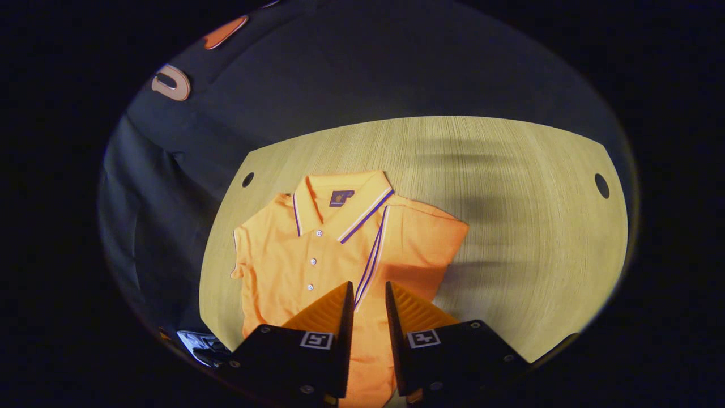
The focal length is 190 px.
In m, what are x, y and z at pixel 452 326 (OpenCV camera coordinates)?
(0.043, 0.064, 0.062)

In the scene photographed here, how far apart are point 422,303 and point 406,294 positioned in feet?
0.06

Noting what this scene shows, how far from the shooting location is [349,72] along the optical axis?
196 millimetres

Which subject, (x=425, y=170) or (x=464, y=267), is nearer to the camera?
(x=464, y=267)

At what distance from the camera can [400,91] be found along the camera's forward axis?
0.22 meters

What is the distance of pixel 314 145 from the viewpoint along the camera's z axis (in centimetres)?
33.6

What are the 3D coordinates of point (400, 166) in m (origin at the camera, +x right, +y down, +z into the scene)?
(0.049, -0.062, 0.228)

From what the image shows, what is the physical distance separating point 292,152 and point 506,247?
414 mm

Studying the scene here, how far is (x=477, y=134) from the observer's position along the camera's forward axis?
20.1cm

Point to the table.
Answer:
(527, 226)

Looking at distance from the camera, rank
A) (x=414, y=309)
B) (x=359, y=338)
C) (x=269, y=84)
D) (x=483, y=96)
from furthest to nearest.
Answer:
1. (x=269, y=84)
2. (x=483, y=96)
3. (x=359, y=338)
4. (x=414, y=309)

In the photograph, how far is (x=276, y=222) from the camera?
0.28 meters

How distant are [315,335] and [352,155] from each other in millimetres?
268

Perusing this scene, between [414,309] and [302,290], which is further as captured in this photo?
[302,290]

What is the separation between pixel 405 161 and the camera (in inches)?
9.00

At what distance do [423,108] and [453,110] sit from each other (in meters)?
0.05

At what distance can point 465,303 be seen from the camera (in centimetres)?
12.7

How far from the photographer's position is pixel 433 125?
239 mm
